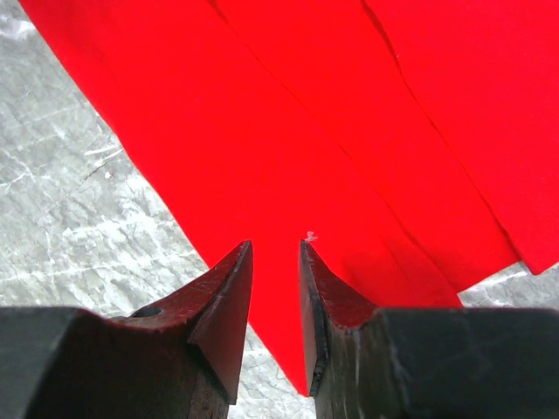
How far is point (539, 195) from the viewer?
7.15 inches

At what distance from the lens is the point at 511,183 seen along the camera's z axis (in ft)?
0.604

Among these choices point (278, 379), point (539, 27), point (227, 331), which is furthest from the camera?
point (278, 379)

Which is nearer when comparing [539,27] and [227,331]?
[227,331]

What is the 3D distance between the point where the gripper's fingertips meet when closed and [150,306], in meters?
0.074

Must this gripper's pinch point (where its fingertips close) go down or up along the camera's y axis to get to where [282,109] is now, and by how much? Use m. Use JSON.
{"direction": "up", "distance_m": 0.078}

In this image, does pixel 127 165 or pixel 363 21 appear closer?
pixel 363 21

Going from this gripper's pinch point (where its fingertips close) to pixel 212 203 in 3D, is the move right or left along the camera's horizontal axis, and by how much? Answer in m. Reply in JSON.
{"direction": "left", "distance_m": 0.042}

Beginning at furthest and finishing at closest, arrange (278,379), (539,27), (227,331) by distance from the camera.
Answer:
1. (278,379)
2. (539,27)
3. (227,331)

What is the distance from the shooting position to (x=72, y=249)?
0.255m

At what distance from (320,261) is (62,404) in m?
0.094

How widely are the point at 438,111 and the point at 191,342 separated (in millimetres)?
178

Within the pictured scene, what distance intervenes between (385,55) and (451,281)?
0.446 ft

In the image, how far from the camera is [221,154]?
0.712 ft

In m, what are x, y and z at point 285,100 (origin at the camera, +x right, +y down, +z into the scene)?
(-0.001, -0.064, 0.206)

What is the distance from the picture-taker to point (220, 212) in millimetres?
221

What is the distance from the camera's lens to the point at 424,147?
19.5 centimetres

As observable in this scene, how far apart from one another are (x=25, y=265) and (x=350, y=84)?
0.906 feet

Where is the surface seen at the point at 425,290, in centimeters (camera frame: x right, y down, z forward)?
(8.2, 4.9, 20.2)

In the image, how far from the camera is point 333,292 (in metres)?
0.090

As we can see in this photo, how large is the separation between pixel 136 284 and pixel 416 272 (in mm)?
191

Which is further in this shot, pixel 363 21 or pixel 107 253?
pixel 107 253

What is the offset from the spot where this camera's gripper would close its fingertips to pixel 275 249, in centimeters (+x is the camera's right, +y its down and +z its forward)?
(-0.1, 0.8, 6.9)

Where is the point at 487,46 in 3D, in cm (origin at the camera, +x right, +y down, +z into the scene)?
(10.6, -8.4, 17.8)

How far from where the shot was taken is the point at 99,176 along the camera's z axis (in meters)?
0.243

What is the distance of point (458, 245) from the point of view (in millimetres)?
198

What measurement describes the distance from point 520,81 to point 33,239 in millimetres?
339
